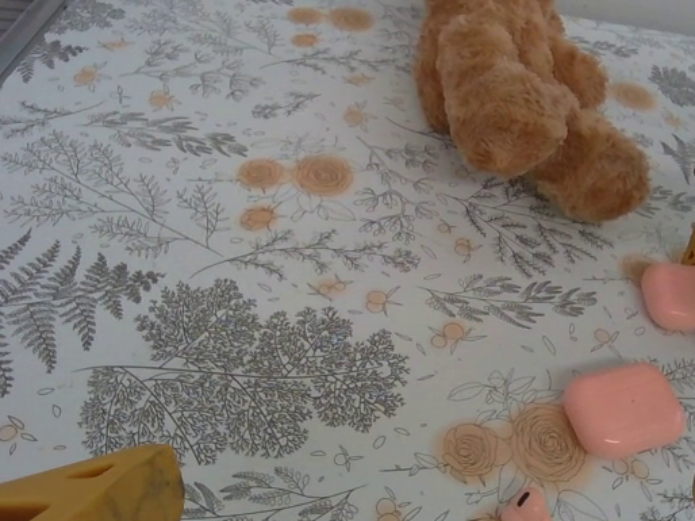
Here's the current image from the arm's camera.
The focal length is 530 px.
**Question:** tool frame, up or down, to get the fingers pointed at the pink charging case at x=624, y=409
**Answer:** down

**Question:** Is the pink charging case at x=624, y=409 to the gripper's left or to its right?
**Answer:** right

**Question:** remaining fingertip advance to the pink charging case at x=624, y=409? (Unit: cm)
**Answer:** 14.3

